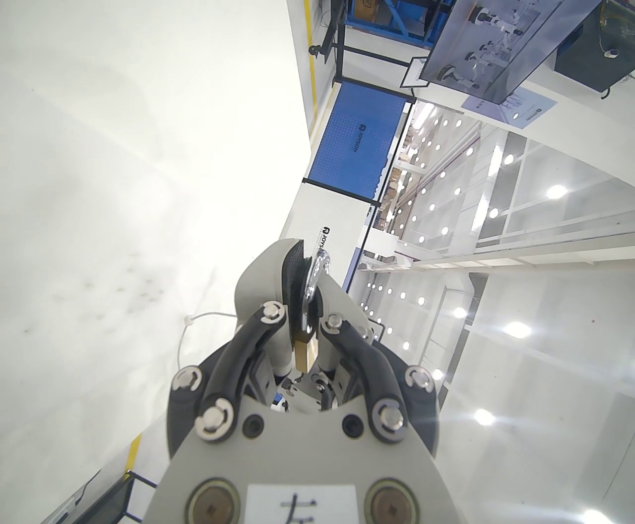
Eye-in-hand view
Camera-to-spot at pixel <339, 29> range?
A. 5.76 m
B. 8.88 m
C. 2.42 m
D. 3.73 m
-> C. 2.42 m
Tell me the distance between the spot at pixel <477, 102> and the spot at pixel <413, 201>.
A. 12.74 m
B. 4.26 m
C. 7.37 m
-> B. 4.26 m
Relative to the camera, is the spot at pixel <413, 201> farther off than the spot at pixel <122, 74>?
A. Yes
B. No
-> A. Yes
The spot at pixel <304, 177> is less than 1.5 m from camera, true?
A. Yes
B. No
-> B. No
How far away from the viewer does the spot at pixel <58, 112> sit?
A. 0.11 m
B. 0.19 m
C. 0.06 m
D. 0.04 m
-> A. 0.11 m
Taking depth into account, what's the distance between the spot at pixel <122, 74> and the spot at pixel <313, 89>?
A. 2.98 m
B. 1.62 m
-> A. 2.98 m
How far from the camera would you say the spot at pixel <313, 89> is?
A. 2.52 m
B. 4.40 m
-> A. 2.52 m
